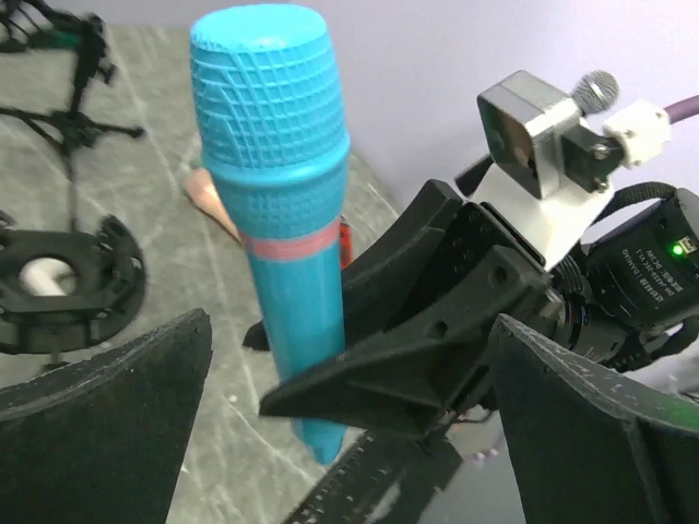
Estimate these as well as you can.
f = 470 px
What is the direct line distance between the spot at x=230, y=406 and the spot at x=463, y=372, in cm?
38.5 centimetres
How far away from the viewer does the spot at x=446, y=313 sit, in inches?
7.5 inches
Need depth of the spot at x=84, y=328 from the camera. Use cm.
29.5 centimetres
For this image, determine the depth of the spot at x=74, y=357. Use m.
0.299 metres
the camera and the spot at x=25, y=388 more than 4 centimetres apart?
yep
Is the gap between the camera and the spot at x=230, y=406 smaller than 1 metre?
yep
